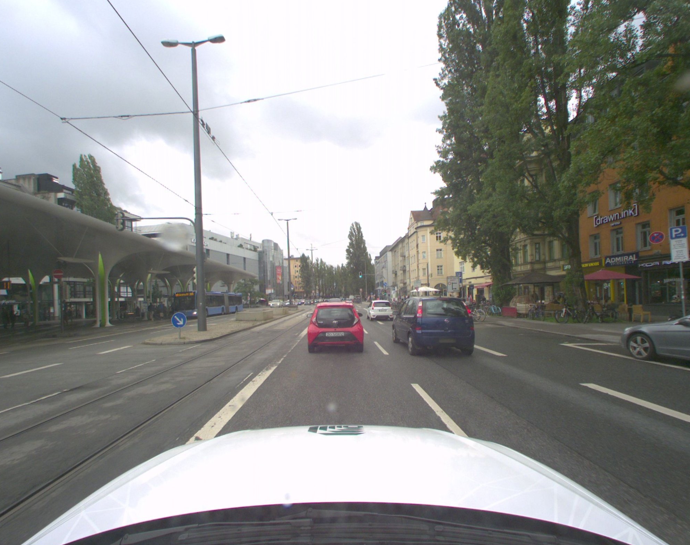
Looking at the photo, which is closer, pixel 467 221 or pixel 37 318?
pixel 467 221

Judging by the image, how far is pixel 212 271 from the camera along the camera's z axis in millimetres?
46788

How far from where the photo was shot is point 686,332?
7329 millimetres

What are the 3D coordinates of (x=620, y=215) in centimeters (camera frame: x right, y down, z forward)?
(1956, -390, 2524)

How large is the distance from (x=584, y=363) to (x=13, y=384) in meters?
11.9

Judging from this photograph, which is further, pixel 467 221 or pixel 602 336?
pixel 467 221

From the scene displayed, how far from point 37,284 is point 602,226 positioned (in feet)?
174

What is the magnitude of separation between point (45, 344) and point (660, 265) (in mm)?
33183

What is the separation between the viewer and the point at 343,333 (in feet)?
29.6

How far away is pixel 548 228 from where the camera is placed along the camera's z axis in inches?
752

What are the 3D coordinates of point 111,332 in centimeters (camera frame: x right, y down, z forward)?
(-1596, 405, 2200)

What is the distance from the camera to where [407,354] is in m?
8.88

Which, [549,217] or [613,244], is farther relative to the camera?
[613,244]

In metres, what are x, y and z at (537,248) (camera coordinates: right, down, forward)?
(18.59, -2.14, 33.83)

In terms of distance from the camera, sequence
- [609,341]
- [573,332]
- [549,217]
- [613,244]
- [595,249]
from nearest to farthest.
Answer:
[609,341], [573,332], [549,217], [613,244], [595,249]

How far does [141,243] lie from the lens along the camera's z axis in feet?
80.3

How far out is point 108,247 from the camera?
81.6 ft

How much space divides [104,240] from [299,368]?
939 inches

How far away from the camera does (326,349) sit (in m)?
10.1

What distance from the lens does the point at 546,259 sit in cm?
3340

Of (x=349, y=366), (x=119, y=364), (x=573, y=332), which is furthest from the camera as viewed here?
(x=573, y=332)

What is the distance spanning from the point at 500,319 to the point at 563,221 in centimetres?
648

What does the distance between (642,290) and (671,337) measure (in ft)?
67.4
